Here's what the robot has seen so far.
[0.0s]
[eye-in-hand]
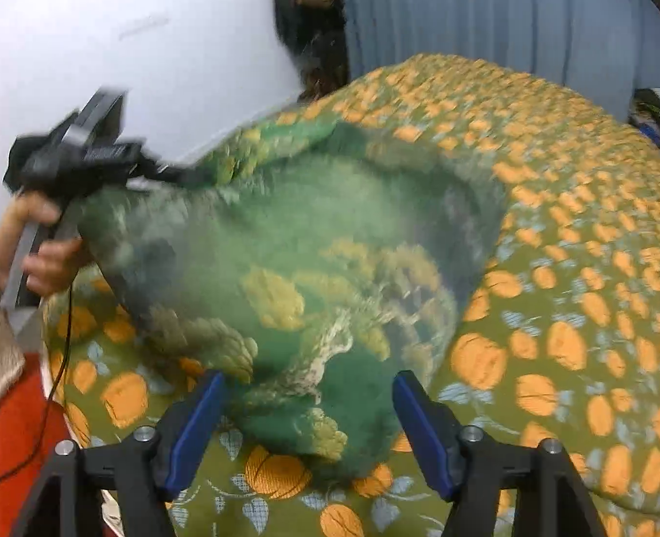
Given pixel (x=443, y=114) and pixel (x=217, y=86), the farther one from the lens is pixel (x=217, y=86).
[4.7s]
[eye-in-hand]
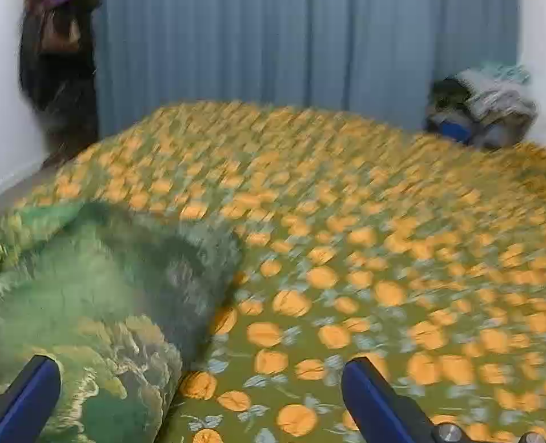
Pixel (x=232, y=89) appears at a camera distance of 217.7 cm.
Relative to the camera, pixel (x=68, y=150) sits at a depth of 214.6 cm.
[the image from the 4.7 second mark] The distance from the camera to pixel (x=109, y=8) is 195.3 cm.
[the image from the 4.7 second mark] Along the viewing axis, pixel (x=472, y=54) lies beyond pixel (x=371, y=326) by 148.0 cm.
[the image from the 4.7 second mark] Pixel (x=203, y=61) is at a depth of 210.7 cm.
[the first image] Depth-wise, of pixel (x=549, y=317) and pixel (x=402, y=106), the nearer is pixel (x=549, y=317).
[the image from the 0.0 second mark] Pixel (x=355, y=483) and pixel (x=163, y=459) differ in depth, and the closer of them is pixel (x=163, y=459).
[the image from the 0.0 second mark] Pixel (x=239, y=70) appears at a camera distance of 165.7 cm.
